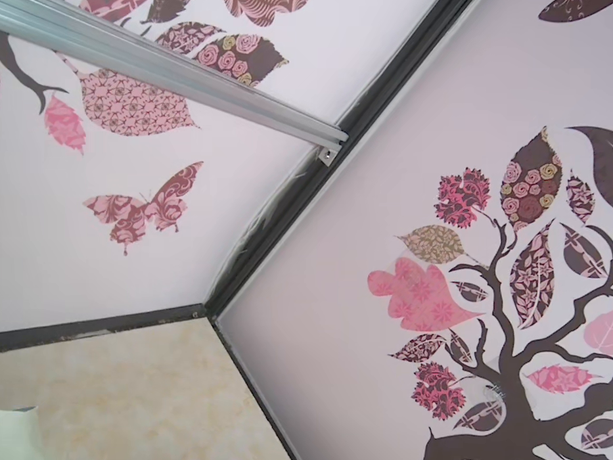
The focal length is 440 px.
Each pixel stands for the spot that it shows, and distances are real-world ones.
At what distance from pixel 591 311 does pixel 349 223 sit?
14.91 inches

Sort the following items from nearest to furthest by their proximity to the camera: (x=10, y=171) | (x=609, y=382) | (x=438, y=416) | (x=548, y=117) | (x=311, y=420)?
(x=10, y=171), (x=609, y=382), (x=548, y=117), (x=438, y=416), (x=311, y=420)

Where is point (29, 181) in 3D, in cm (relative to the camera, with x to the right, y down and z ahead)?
(-31.6, -5.1, 49.2)

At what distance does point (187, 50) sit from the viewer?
50.5 cm

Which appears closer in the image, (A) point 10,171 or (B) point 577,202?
(A) point 10,171

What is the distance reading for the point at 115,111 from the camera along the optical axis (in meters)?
0.50

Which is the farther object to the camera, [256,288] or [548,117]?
[256,288]

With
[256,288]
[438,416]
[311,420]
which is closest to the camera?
[438,416]

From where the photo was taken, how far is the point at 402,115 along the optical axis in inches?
29.91

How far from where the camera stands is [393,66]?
0.75 meters

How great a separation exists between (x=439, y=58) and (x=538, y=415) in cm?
52.2

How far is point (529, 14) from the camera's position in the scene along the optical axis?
667mm

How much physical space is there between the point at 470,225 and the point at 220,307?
1.725 feet

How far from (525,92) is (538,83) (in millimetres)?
18

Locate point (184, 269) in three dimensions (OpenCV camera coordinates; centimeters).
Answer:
(-23.1, 7.1, 81.8)

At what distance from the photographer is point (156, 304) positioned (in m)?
0.82

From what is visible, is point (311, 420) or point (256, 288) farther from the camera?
point (256, 288)

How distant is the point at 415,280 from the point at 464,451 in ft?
0.85

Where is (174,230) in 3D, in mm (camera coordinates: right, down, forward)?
(-223, 2, 732)

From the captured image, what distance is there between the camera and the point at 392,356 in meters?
0.74

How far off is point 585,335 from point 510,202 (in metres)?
0.20

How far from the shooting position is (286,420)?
2.815 ft

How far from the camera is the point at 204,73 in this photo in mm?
495
